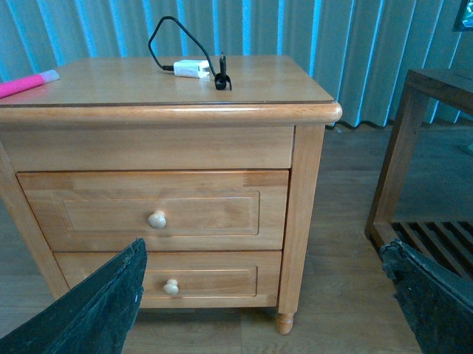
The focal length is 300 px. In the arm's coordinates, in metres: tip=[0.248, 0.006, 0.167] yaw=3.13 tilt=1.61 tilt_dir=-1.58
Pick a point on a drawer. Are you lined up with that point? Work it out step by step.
Drawer: at (86, 212)
Going straight down, the gripper lands: below the picture
Error right in the picture ≈ -0.237 m
Error up in the picture ≈ 0.281 m
Picture right, in the arm's axes = (cos(yaw), sin(yaw)) = (cos(3.13), sin(3.13)) = (-1.000, 0.012)
Picture up, in the arm's axes = (-sin(yaw), cos(yaw)) = (-0.012, -1.000)
Move = error right * picture right + error up * picture up = -0.237 * (-1.000, 0.012) + 0.281 * (-0.012, -1.000) = (0.234, -0.284) m
Target = tip + move = (0.248, 0.006) + (0.234, -0.284) = (0.482, -0.278) m
Length of the move = sqrt(0.234^2 + (-0.284)^2) = 0.368 m
Lined up (within 0.02 m)? 0.368 >= 0.02, so no
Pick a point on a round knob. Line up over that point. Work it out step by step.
Round knob: at (157, 220)
Going straight down, the gripper lands: below the picture
Error right in the picture ≈ -0.128 m
Error up in the picture ≈ 0.264 m
Picture right, in the arm's axes = (cos(yaw), sin(yaw)) = (cos(3.13), sin(3.13)) = (-1.000, 0.012)
Picture up, in the arm's axes = (-sin(yaw), cos(yaw)) = (-0.012, -1.000)
Move = error right * picture right + error up * picture up = -0.128 * (-1.000, 0.012) + 0.264 * (-0.012, -1.000) = (0.125, -0.266) m
Target = tip + move = (0.248, 0.006) + (0.125, -0.266) = (0.373, -0.260) m
Length of the move = sqrt(0.125^2 + (-0.266)^2) = 0.294 m
Lined up already (within 0.02 m)? 0.294 >= 0.02, so no
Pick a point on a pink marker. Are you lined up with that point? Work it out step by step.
Pink marker: at (10, 88)
Going straight down, the gripper lands: below the picture
Error right in the picture ≈ -0.308 m
Error up in the picture ≈ 0.316 m
Picture right, in the arm's axes = (cos(yaw), sin(yaw)) = (cos(3.13), sin(3.13)) = (-1.000, 0.012)
Picture up, in the arm's axes = (-sin(yaw), cos(yaw)) = (-0.012, -1.000)
Move = error right * picture right + error up * picture up = -0.308 * (-1.000, 0.012) + 0.316 * (-0.012, -1.000) = (0.304, -0.320) m
Target = tip + move = (0.248, 0.006) + (0.304, -0.320) = (0.552, -0.314) m
Length of the move = sqrt(0.304^2 + (-0.320)^2) = 0.441 m
Lined up (within 0.02 m)? 0.441 >= 0.02, so no
